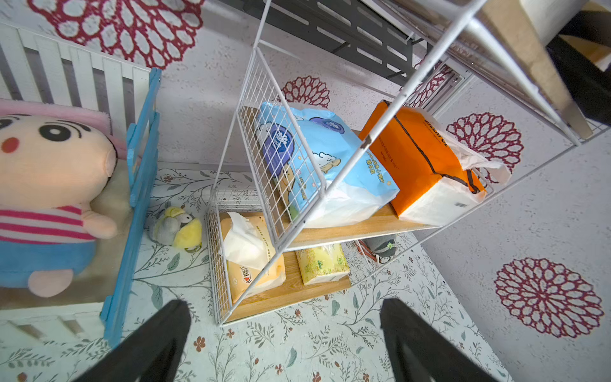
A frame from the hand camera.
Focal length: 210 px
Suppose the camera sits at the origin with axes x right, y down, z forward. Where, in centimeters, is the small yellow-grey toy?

-18.4, 5.6, 34.3

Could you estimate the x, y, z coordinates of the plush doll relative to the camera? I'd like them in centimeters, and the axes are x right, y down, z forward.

-23.5, -2.2, 20.8

